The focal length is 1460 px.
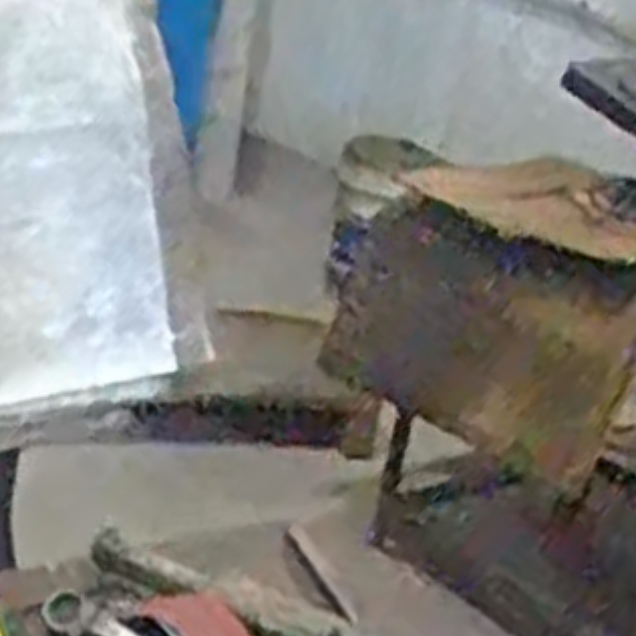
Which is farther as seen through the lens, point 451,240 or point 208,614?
point 451,240

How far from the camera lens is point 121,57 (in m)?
1.008

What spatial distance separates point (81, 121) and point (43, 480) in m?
0.273

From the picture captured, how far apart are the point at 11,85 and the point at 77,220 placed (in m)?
0.103

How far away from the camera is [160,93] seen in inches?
40.74

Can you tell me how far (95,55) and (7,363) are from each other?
224mm

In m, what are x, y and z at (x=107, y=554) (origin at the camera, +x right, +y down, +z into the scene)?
(-0.141, 0.159, 0.972)

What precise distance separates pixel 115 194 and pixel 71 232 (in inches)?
1.70

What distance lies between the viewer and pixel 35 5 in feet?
3.245

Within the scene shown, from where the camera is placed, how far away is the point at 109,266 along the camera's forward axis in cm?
101.2

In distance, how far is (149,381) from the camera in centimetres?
100.4

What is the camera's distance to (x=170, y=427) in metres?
1.053

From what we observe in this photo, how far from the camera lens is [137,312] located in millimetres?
1009

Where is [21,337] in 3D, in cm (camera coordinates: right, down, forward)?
(-20.0, 1.3, 97.1)

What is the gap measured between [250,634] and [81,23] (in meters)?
0.431

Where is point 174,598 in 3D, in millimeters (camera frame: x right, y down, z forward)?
(-90, 175, 906)

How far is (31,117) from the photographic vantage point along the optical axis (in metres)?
1.001

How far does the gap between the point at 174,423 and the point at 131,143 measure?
20.5cm

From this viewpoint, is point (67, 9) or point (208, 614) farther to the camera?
point (67, 9)

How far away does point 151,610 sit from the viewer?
0.897 meters
